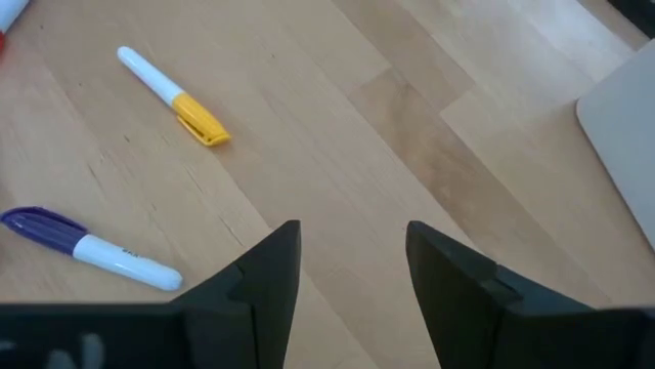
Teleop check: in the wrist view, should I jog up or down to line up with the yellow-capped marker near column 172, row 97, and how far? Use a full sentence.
In gripper coordinates, the vertical delta from the gripper's pointing axis to the yellow-capped marker near column 172, row 97 is 34mm up.
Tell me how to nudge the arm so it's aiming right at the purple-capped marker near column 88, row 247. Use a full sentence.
Aligning the claw with the purple-capped marker near column 88, row 247 in the gripper frame takes 124mm to the left and 28mm down.
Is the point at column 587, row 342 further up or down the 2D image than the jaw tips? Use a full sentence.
In the 2D image, the point at column 587, row 342 appears further down.
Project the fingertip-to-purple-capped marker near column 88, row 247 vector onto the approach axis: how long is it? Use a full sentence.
Measured along the approach axis, the fingertips are short of the purple-capped marker near column 88, row 247 by 40mm.
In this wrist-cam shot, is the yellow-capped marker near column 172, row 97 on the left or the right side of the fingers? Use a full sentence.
Aligning the TCP with the yellow-capped marker near column 172, row 97 requires a shift to the left.
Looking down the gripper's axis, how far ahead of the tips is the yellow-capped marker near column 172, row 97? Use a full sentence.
The fingertips would draw even with the yellow-capped marker near column 172, row 97 after a forward move of 102mm.
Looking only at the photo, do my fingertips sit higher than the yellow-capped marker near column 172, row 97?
No.
